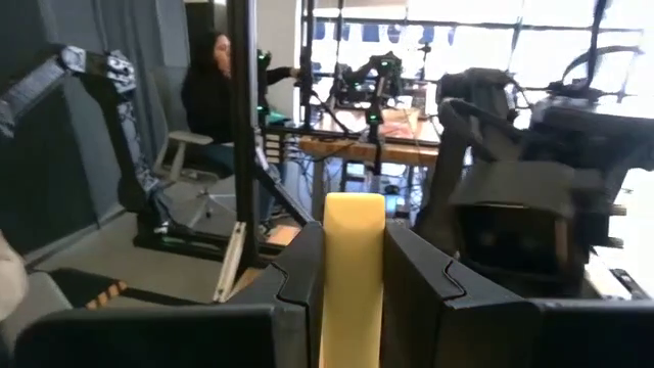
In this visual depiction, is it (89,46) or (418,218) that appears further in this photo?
(89,46)

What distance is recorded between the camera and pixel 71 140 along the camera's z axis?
6.749 feet

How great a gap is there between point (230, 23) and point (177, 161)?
5.683 ft

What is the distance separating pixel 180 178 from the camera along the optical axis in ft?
7.04

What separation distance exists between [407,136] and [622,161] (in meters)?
1.56

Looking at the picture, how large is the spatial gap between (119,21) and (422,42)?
3.19 metres

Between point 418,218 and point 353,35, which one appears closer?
point 418,218

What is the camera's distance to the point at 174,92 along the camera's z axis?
2045 millimetres

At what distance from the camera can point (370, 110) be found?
5.572 feet

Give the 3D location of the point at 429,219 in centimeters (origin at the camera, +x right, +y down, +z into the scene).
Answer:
(17.9, 6.4, 56.8)

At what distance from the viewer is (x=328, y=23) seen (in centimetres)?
340.9

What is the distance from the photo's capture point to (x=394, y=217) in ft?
7.23

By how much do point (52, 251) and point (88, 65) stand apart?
200.5cm

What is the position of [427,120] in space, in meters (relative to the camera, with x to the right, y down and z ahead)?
(0.655, -0.393, 2.118)

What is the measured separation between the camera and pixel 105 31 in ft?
7.33

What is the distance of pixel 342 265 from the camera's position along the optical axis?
0.10m

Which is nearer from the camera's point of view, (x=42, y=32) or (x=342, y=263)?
(x=342, y=263)

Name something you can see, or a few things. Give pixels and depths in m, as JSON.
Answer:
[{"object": "wooden handle", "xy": [354, 268], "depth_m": 0.095}, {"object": "slim pale wooden-handled utensil", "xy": [354, 240], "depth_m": 0.095}]
